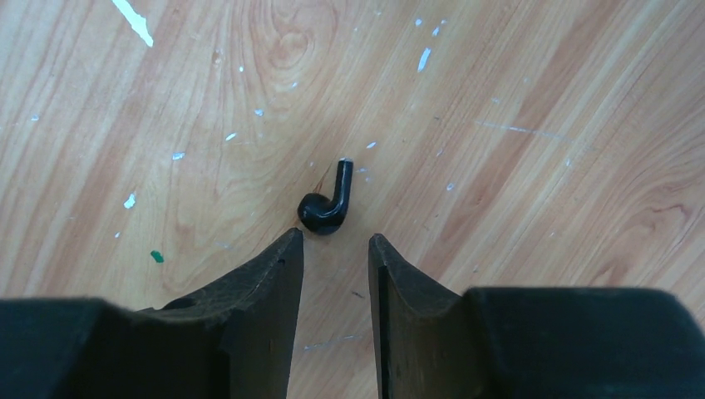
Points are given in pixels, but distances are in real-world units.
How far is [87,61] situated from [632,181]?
9.21 inches

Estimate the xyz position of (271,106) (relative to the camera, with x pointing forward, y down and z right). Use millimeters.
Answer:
(134, -34, -29)

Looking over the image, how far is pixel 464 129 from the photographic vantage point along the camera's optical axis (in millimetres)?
149

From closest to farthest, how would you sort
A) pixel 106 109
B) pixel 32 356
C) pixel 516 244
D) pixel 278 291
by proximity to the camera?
pixel 32 356 < pixel 278 291 < pixel 106 109 < pixel 516 244

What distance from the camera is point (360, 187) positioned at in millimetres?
150

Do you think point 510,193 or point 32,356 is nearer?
point 32,356

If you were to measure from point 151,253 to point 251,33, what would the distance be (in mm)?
96

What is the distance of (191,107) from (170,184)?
0.031 meters

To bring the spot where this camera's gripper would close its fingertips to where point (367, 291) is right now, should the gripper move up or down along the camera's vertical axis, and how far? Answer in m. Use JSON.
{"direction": "down", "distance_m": 0.026}

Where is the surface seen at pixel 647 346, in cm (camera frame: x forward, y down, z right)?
(3.1, 1.3, 2.6)

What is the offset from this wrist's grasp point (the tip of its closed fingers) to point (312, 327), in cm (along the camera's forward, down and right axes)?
(2.0, 4.4, -1.2)

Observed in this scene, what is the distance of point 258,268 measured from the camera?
103mm

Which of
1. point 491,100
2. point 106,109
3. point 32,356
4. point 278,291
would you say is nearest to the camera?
point 32,356

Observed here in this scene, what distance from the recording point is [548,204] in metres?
0.167

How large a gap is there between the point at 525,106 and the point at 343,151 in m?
0.079

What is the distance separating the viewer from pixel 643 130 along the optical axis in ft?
0.530

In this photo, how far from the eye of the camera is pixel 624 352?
0.031 metres

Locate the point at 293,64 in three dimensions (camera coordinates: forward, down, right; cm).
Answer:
(13.1, -4.9, -2.0)

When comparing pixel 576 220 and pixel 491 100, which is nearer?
pixel 491 100

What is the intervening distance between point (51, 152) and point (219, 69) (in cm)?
6.8

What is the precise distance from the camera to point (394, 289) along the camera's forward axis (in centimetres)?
8.6

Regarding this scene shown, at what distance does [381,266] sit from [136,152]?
0.100 meters

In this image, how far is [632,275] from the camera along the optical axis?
0.189 meters

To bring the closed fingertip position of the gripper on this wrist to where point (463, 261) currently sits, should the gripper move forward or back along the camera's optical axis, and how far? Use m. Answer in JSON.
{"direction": "forward", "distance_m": 0.020}

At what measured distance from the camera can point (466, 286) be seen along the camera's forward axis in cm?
17.5

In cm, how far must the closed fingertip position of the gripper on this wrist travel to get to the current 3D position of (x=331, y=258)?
1.3

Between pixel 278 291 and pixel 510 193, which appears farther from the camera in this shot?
pixel 510 193
